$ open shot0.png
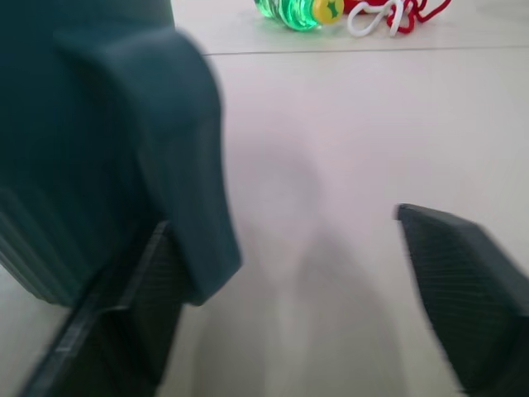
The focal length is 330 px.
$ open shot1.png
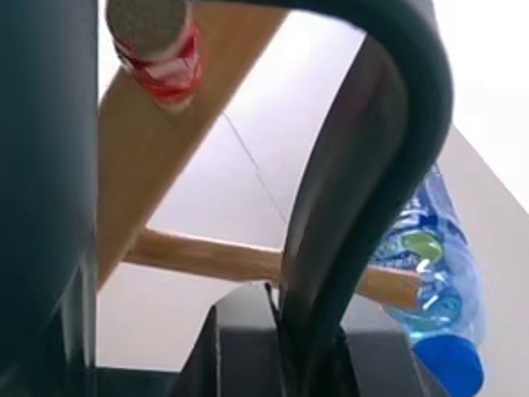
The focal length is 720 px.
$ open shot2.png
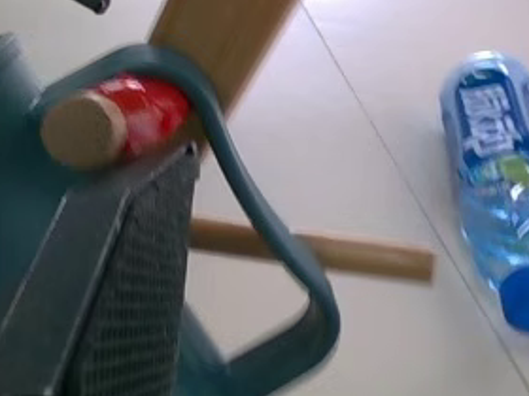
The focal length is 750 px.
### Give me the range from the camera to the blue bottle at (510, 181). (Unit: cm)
40.6 cm

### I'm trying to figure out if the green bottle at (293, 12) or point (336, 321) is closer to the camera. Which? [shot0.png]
point (336, 321)

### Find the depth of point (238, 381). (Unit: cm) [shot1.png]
6.9 cm

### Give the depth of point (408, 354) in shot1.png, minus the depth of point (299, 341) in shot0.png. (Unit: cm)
-3.0 cm

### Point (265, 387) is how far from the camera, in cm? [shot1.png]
6.9 cm

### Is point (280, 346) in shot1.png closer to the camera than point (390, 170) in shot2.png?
yes

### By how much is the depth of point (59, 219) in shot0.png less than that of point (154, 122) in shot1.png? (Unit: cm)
6.2 cm

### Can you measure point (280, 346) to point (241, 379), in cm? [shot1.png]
0.7 cm

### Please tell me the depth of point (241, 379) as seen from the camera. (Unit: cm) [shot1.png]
6.9 cm

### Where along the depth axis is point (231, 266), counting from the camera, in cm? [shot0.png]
8.9 cm

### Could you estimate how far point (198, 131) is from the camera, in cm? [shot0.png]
6.0 cm

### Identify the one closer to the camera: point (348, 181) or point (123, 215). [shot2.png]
point (123, 215)

